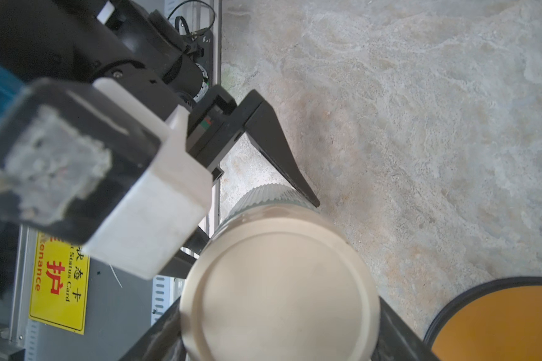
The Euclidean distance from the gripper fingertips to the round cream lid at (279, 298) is 2cm.
